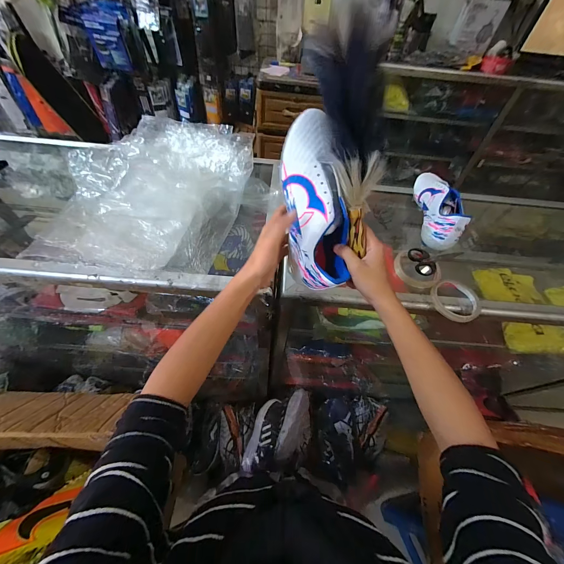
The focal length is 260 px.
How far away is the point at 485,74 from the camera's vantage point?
1.381 metres

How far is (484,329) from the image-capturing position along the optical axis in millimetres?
859

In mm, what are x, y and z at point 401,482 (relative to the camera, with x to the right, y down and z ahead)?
(501, 843, 1098)

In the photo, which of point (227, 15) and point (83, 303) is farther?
point (227, 15)

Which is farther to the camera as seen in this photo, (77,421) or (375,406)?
(375,406)

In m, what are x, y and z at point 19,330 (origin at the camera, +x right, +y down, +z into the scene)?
(-0.904, 0.168, 0.899)

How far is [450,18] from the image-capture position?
143.8 cm

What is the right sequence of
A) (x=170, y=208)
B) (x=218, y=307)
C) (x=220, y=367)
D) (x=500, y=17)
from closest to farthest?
1. (x=218, y=307)
2. (x=170, y=208)
3. (x=220, y=367)
4. (x=500, y=17)

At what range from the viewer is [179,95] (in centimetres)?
158.2

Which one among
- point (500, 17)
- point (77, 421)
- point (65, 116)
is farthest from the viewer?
point (65, 116)

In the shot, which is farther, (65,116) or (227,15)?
(65,116)

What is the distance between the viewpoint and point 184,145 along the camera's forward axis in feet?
2.159

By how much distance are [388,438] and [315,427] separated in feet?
1.075

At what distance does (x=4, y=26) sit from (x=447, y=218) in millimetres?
2419

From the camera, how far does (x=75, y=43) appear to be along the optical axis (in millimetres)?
1436

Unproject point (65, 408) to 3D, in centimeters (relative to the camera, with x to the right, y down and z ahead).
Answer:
(-51.6, 30.2, 62.2)

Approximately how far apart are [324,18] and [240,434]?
2.053m

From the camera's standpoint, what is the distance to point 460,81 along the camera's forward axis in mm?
1408

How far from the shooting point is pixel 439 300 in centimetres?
49.9

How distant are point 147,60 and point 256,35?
0.666 meters

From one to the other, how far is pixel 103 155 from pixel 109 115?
1.541 meters

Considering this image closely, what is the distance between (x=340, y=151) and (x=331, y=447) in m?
1.147

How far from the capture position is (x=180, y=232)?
19.23 inches
